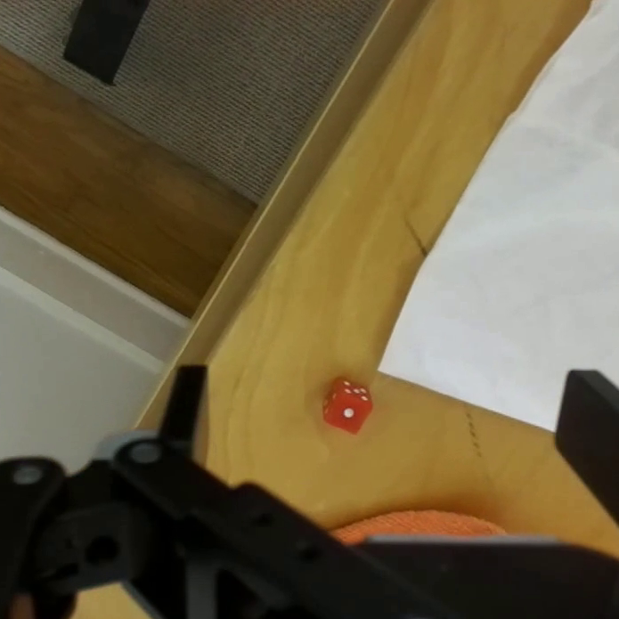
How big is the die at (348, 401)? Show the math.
True size ≈ 1.9 cm
Opposite edges: (338, 428), (356, 384)
Size in the image = √((356 - 338)² + (428 - 384)²) = 48 px
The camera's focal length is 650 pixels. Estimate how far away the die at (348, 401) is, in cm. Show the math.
Distance from the camera = focal length · true size / size in the image = 650 · 1.9 / 48 = 25.7 cm
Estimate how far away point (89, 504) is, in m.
0.110
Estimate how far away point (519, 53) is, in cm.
22.7
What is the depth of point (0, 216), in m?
1.056
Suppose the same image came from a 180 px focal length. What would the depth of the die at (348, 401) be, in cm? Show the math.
Distance from the camera = focal length · true size / size in the image = 180 · 1.9 / 48 = 7.1 cm
